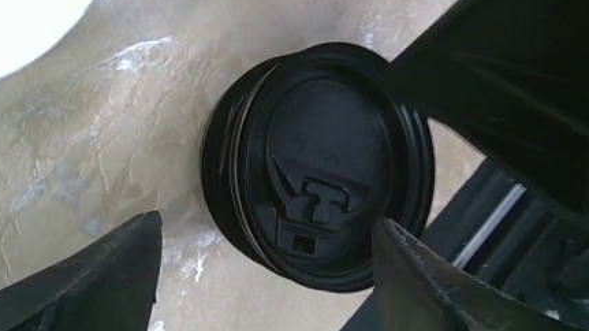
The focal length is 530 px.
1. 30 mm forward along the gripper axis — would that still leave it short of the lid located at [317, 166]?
Yep
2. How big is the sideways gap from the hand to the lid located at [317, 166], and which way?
Right 0.018 m
